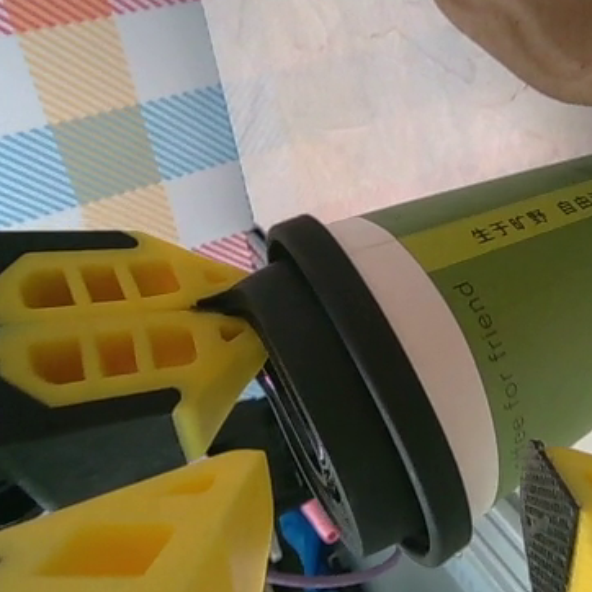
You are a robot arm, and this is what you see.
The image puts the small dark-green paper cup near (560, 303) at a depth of 14.0 cm.
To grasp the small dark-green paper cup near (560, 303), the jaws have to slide right.
